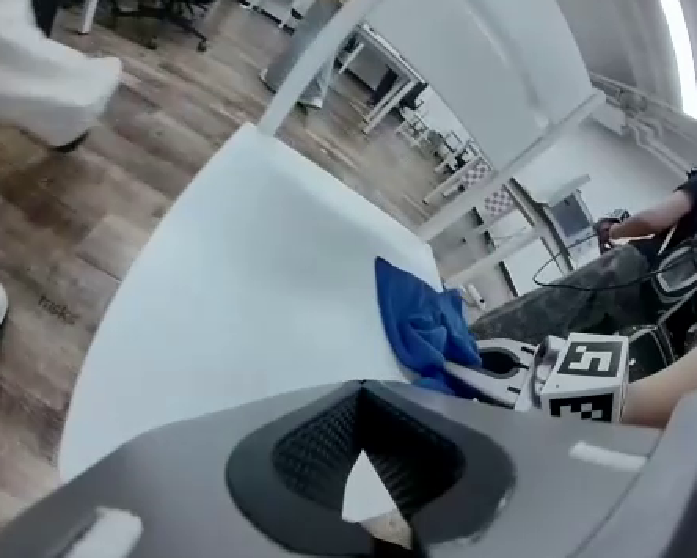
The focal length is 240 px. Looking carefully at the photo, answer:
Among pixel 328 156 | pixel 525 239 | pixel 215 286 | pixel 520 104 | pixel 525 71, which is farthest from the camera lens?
pixel 328 156

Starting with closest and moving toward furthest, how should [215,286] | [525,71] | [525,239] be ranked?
[215,286]
[525,71]
[525,239]

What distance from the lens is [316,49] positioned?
0.20m

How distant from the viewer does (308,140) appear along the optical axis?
1.29 m

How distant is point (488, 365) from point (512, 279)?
11.762 ft

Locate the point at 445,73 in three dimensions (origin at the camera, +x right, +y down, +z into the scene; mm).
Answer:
(119, -256, 220)

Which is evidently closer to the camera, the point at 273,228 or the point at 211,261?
the point at 211,261

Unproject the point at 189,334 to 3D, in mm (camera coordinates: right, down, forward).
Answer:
(-102, 36, 136)

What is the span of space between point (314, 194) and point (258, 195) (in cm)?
8.2

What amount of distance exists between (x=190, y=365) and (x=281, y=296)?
8.7cm

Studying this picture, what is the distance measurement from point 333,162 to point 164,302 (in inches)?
56.20

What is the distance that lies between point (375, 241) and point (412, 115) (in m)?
4.99

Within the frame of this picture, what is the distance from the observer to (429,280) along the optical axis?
376 millimetres

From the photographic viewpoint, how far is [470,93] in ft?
0.78

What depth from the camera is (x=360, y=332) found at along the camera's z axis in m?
0.23

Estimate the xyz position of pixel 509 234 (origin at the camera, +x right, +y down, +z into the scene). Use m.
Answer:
(2.552, -0.674, 3.250)

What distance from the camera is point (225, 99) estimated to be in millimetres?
957

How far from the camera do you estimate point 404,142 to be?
129.21 inches

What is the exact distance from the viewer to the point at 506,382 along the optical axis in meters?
0.19

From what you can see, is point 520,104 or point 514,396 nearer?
point 514,396

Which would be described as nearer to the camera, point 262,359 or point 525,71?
point 262,359

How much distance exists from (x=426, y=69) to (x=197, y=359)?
37.0 cm

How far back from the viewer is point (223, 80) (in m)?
1.03
